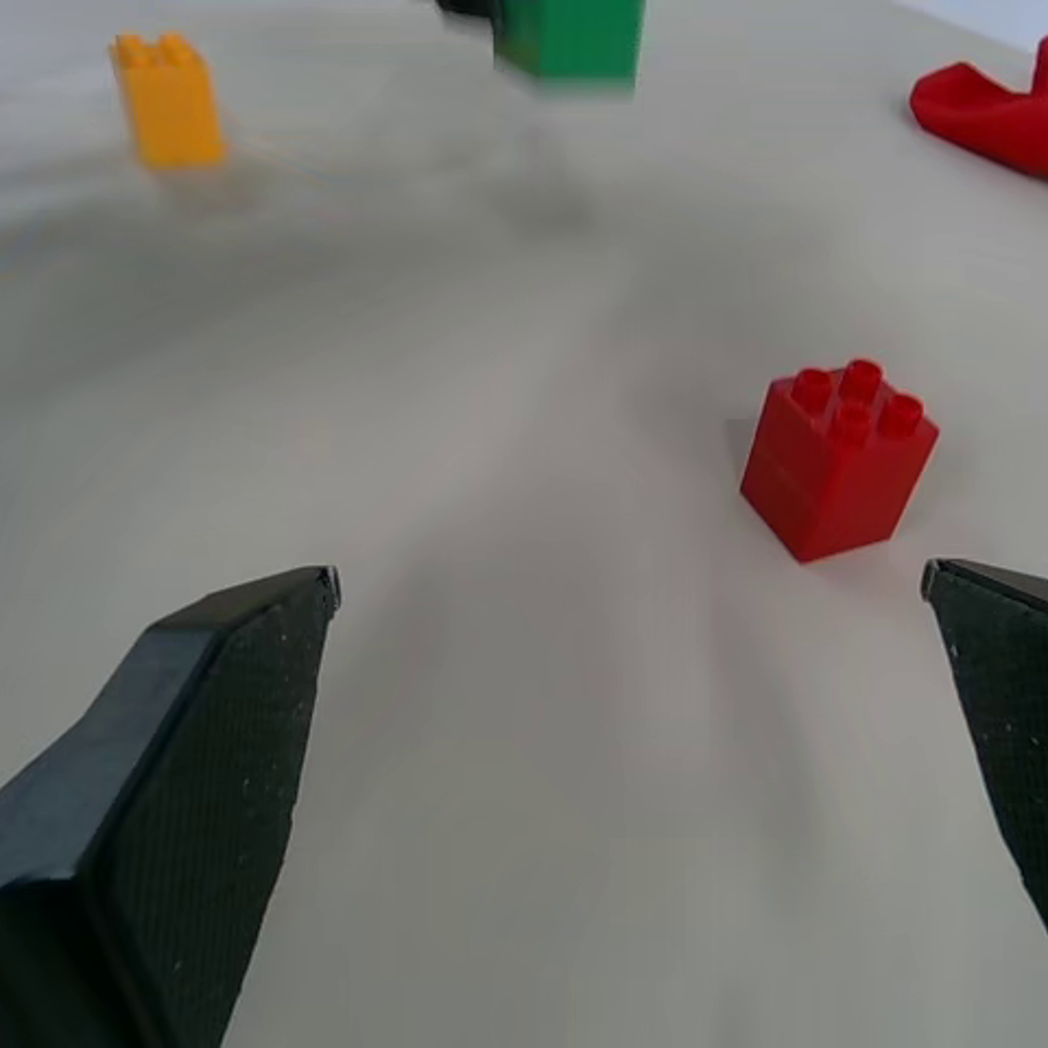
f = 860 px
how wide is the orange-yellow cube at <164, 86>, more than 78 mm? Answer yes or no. No
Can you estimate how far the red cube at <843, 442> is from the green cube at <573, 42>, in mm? About 140 mm
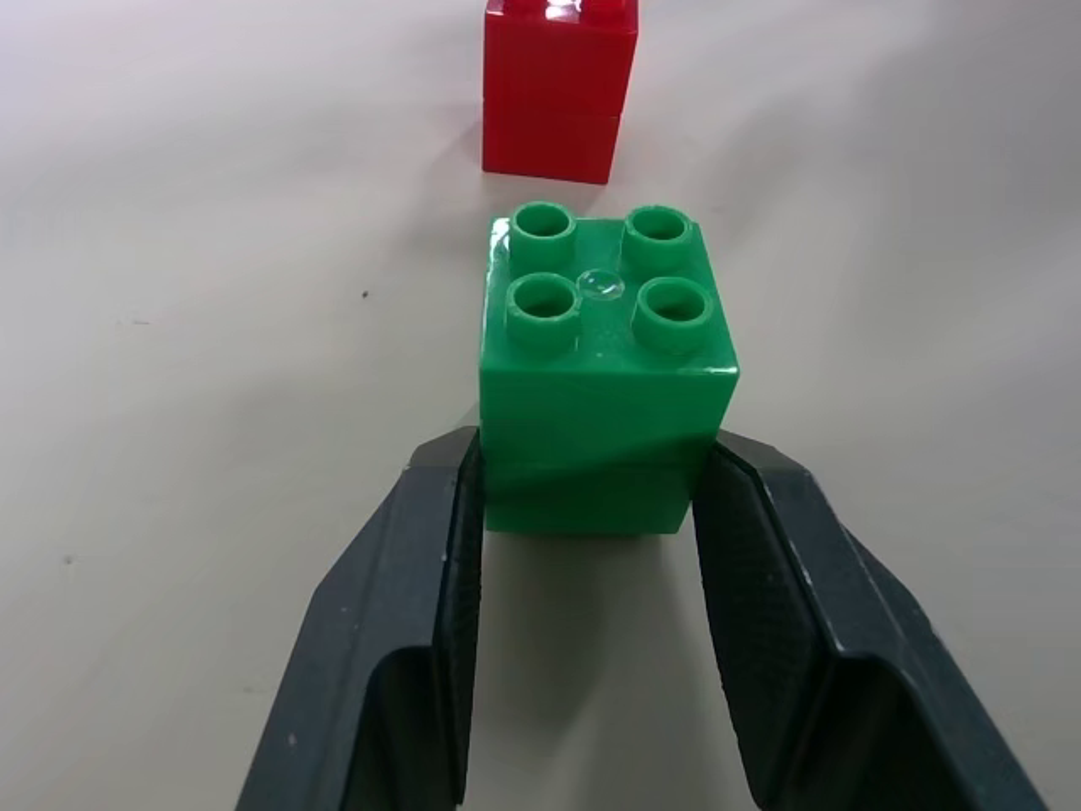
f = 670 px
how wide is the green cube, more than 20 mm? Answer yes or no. Yes
